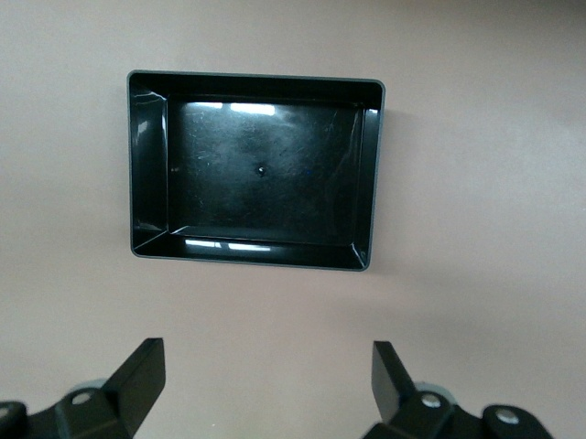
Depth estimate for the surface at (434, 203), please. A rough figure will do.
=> roughly 0.54 m
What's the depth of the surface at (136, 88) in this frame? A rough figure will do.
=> roughly 0.48 m
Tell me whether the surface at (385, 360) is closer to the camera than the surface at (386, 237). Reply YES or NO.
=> YES
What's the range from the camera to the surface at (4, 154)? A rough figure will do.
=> roughly 0.57 m
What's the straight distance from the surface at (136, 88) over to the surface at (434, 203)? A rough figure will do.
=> roughly 0.46 m
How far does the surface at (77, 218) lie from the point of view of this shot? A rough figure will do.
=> roughly 0.58 m
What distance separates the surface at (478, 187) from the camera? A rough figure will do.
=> roughly 0.54 m
